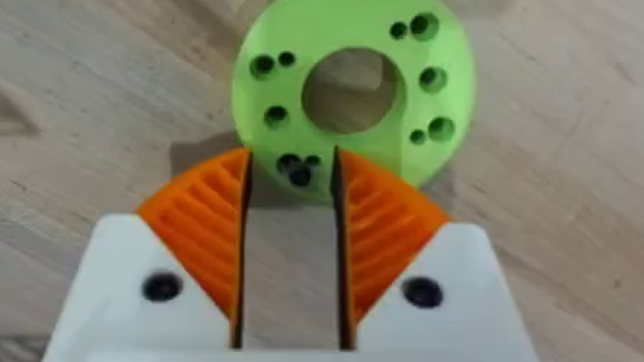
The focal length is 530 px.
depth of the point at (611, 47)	0.221 m
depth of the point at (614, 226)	0.252 m
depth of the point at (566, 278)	0.260 m
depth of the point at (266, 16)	0.183 m
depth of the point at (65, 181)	0.215 m
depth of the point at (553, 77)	0.223 m
